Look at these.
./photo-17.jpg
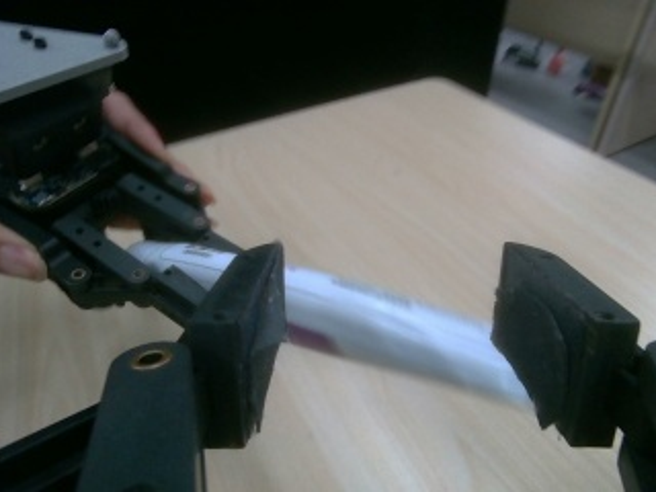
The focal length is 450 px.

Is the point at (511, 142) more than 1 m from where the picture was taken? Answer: no
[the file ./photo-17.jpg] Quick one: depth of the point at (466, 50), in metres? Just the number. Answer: 1.406
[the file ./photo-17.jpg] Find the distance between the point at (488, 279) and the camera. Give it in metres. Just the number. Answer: 0.334
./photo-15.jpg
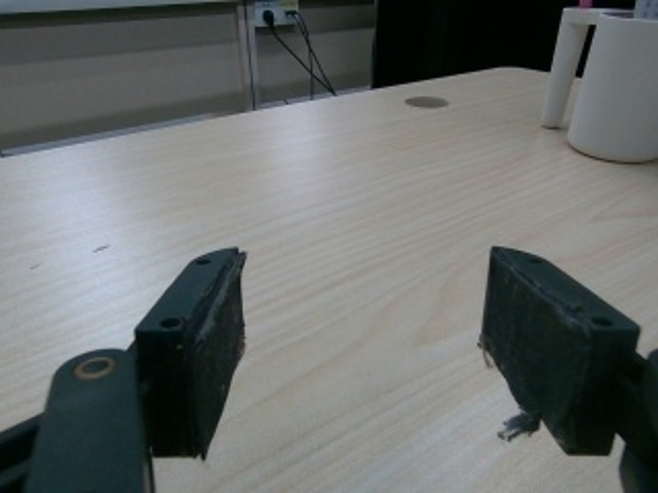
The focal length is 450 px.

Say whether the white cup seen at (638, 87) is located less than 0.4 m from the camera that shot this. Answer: yes
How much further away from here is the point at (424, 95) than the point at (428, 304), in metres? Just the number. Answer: 0.318
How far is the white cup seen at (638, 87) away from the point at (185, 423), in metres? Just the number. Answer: 0.360
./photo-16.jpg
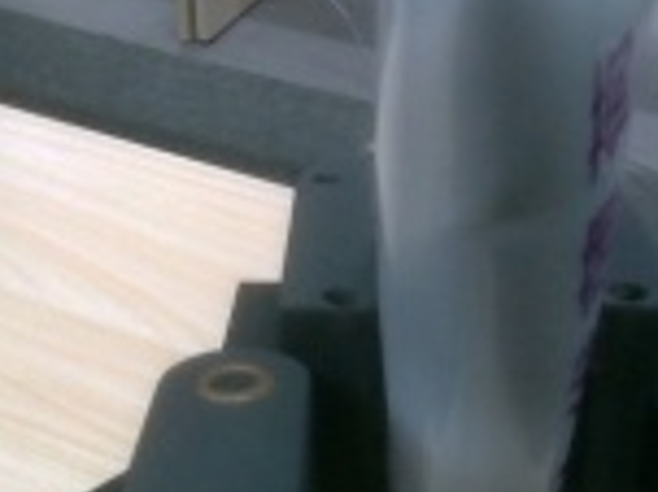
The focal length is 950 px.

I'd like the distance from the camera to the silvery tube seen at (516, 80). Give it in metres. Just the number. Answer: 0.056
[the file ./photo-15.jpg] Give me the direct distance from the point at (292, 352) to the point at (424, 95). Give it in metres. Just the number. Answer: 0.426
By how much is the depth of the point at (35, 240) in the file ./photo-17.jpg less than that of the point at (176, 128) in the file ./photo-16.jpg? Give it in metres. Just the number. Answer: 1.461
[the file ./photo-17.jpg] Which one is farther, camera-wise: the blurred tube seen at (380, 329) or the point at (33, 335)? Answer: point at (33, 335)
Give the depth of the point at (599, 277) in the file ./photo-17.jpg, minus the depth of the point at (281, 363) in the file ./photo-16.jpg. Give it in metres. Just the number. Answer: 0.253
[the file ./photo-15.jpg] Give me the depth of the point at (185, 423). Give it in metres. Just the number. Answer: 0.070
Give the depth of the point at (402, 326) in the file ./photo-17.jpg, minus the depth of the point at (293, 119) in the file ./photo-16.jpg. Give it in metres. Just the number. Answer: -1.512
